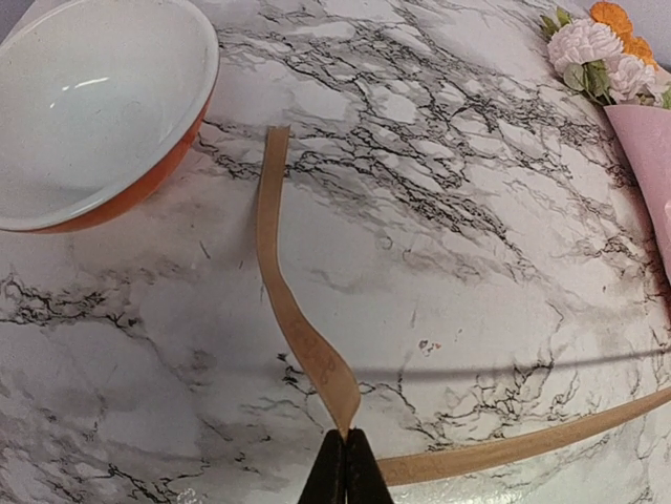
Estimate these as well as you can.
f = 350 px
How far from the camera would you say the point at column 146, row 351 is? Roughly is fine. 128 millimetres or so.
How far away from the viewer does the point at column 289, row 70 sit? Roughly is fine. Roughly 178 millimetres from the viewpoint.
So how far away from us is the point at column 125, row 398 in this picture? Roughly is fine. 120 millimetres, roughly.
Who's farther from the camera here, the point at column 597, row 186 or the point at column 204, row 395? The point at column 597, row 186 is farther.
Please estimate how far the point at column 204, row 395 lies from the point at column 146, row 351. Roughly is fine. That's roughly 31 millimetres.
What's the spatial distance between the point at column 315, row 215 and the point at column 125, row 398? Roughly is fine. Looks like 116 millimetres.
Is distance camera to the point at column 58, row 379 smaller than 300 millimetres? Yes
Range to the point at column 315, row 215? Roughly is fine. Its depth is about 159 millimetres.
